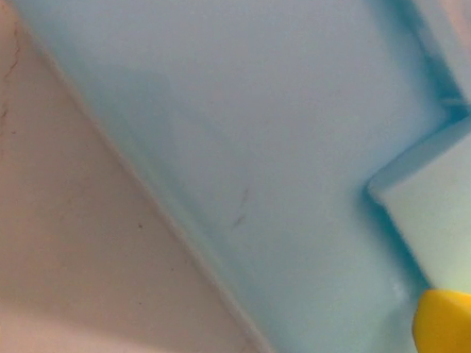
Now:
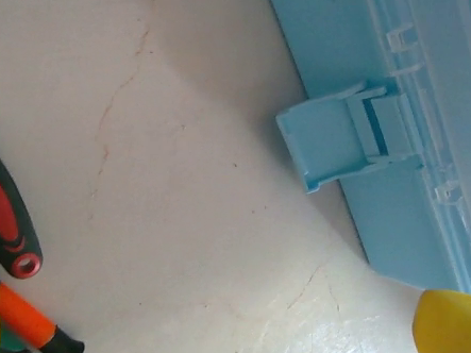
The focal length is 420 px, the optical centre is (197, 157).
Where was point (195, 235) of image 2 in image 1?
[107, 312]
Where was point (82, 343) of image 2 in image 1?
out of view
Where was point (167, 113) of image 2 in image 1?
[46, 192]
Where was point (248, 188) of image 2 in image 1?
[161, 246]
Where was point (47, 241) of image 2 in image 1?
out of view
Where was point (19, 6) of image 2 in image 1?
out of view
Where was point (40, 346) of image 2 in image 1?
out of view
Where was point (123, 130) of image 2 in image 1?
out of view
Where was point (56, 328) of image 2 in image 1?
out of view
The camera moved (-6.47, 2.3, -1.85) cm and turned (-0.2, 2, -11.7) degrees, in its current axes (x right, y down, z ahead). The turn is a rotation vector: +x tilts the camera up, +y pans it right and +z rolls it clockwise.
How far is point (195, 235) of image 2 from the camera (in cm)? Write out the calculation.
Match in image 1: (107, 312)
Lens distortion: small
Corrected for the turn = (107, 312) rotated by (0.2, -2, 11.7) degrees = (62, 289)
Shift in x = 62 - 195 = -133 px
Pixels from centre = 62 - 197 = -135 px
Depth = (focal length · move right - pixels from centre · move ahead) / shift = (420 · (-6.47) - (-135) · (-1.85)) / (-133) = (-2717.4 - 249.75) / (-133) = -2967.15 / (-133) = 22.3 cm
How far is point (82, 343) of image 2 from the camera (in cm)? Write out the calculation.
Match in image 1: out of view, so can't triangulate
Depth ≈ 18.8 cm
